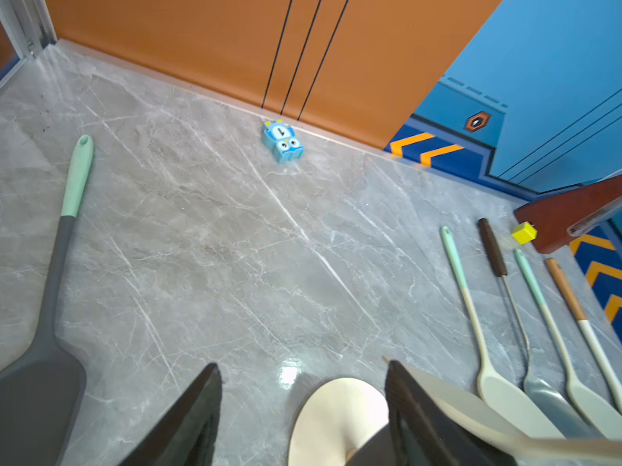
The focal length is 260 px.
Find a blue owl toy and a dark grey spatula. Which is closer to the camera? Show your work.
Blue owl toy: pixel (278, 135), depth ≈ 43.0 cm
Dark grey spatula: pixel (9, 425), depth ≈ 18.7 cm
Depths: 18.7 < 43.0
Answer: dark grey spatula
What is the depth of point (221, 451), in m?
0.237
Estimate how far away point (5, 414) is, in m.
0.190
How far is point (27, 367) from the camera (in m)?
0.213
